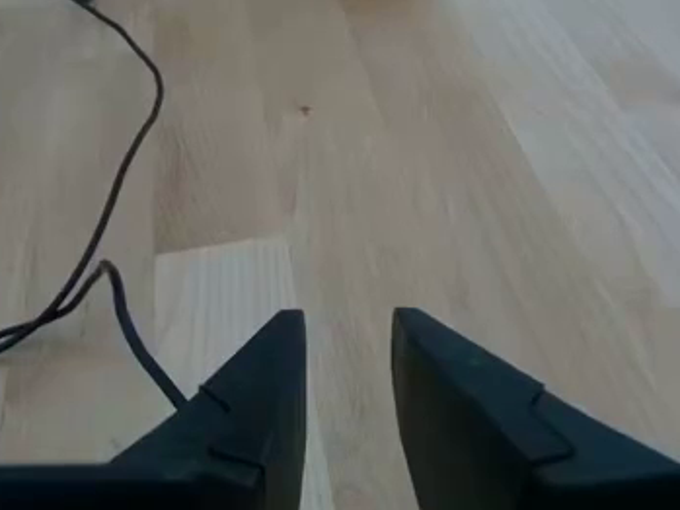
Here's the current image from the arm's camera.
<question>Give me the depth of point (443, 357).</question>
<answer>8.4 cm.</answer>
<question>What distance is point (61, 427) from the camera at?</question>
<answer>16.7 cm.</answer>
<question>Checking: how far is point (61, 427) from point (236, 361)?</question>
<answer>11.1 cm.</answer>
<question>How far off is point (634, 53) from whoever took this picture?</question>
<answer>25.9 cm.</answer>
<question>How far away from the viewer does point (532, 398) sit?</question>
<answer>7.4 cm.</answer>
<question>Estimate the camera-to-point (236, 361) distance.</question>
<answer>8.1 cm.</answer>
